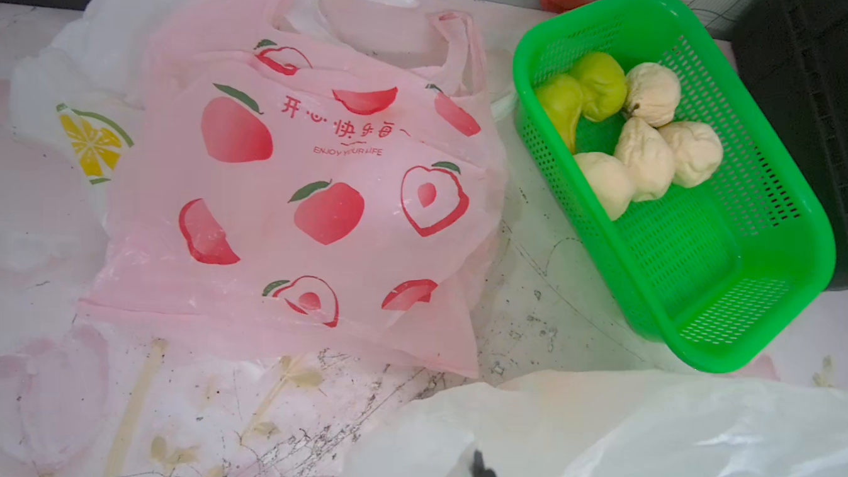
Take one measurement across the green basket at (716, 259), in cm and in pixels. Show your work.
True span ≈ 37.4 cm
Edge pixels: (575, 9), (770, 341)
Span in the image = √((770 - 575)² + (341 - 9)²) = 385 px
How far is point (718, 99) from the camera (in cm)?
50.6
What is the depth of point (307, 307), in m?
0.314
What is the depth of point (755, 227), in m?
0.528
